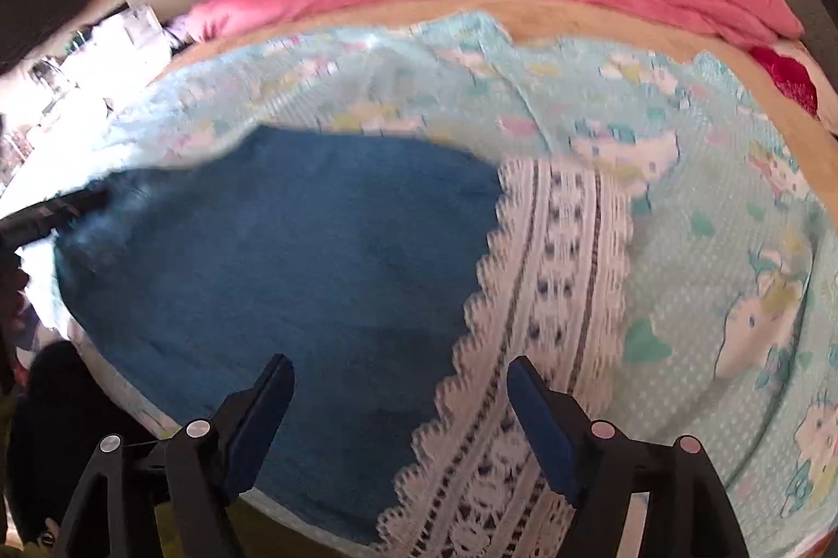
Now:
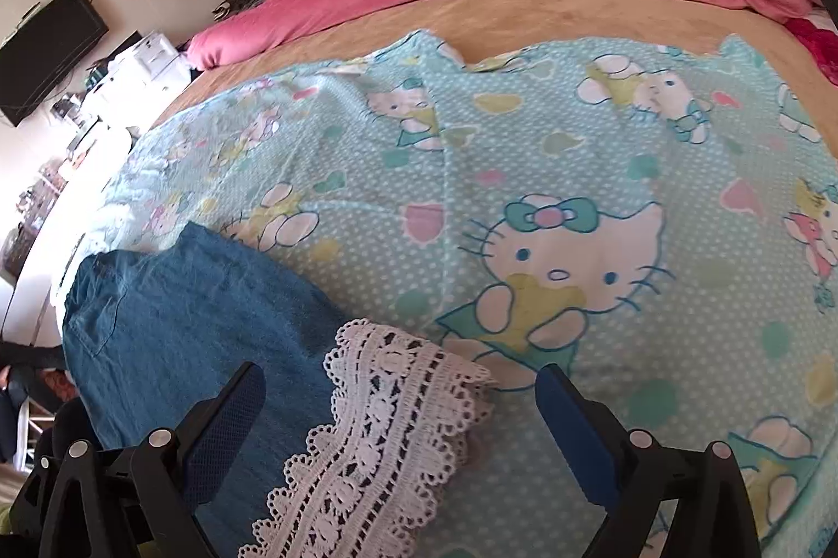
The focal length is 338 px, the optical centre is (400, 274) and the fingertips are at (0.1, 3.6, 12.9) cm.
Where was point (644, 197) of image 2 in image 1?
[661, 128]
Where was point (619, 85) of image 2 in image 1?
[627, 70]
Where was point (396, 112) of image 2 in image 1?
[463, 64]
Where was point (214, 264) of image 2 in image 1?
[305, 152]
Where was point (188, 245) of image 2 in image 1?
[260, 143]
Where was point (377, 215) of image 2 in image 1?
[478, 122]
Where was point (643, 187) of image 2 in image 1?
[659, 123]
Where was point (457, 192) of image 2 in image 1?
[540, 113]
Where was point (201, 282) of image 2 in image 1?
[286, 168]
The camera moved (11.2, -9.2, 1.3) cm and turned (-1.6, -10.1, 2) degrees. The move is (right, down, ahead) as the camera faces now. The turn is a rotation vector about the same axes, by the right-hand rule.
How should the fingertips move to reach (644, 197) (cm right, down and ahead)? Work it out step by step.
In image 1: (661, 128)
Lens distortion: too large to triangulate
Depth by eye ≈ 13.9 cm
Right of the camera ≈ 12.8 cm
Down from the camera ≈ -4.0 cm
Offset = (right, down, depth) − fingertips = (12.8, -4.0, 13.9) − (0.1, 3.6, 12.9) = (12.7, -7.6, 1.0) cm
Would the fingertips close on that exact spot? no
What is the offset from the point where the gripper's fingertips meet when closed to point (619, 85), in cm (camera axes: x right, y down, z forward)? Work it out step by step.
In image 1: (627, 70)
Lens distortion: too large to triangulate
Depth by eye ≈ 18.4 cm
Right of the camera ≈ 16.4 cm
Down from the camera ≈ -14.2 cm
Offset = (right, down, depth) − fingertips = (16.4, -14.2, 18.4) − (0.1, 3.6, 12.9) = (16.3, -17.8, 5.5) cm
Would the fingertips close on that exact spot? no
